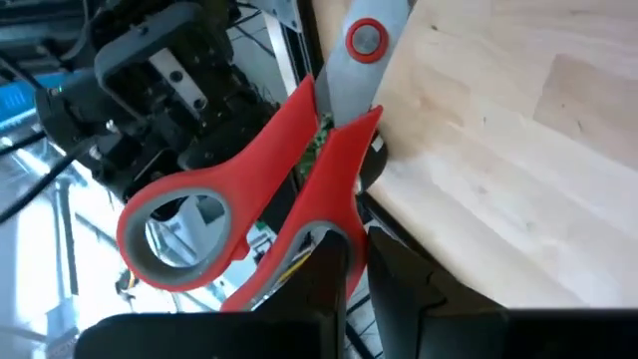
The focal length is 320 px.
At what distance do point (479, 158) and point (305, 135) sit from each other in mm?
229

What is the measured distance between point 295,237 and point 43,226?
480.8cm

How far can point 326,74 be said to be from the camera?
109 mm

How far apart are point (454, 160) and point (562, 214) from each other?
10.3 cm

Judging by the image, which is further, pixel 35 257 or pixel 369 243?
pixel 35 257

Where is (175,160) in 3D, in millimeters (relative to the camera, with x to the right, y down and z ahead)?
(-95, -15, 209)

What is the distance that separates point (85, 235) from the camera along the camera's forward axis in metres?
3.843

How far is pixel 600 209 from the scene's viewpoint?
213 millimetres

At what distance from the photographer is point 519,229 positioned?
0.291 m

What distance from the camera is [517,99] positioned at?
0.220m

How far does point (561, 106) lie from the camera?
0.198m

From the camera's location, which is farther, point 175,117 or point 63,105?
point 63,105

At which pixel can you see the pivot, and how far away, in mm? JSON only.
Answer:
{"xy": [366, 37], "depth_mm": 106}

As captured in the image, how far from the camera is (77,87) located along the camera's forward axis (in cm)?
22.4

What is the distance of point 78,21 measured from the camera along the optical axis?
29.0 centimetres

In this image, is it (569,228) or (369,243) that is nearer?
(369,243)

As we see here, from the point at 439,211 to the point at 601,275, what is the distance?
0.174 meters

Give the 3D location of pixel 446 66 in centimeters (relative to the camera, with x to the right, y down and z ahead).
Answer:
(10.1, -9.4, 26.0)
